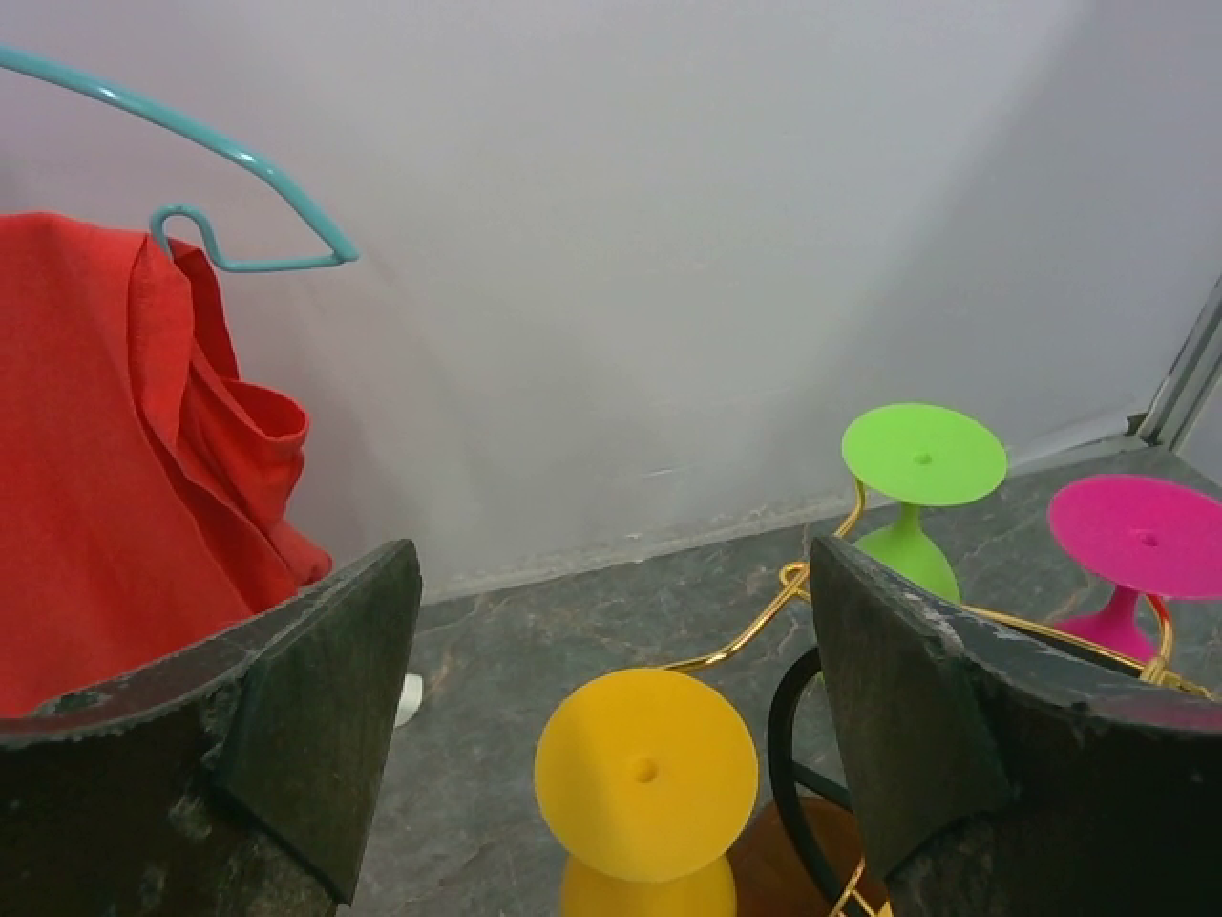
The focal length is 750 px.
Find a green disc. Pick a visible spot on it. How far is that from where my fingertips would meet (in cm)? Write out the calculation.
Where the fingertips would meet: at (611, 553), depth ≈ 14.9 cm
Green disc: at (919, 453), depth ≈ 36.7 cm
Forward = object depth - fingertip depth = 36.7 - 14.9 = 21.8 cm
Right of the fingertips ≈ 14.9 cm
Down from the fingertips ≈ -2.1 cm
Distance = √(forward² + right² + down²) = √(21.8² + 14.9² + (-2.1)²) = 26.5 cm
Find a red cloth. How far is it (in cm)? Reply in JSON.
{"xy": [149, 463], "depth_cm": 33.2}
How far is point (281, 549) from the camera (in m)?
0.41
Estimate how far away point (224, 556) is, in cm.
37.6
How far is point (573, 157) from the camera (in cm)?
45.3
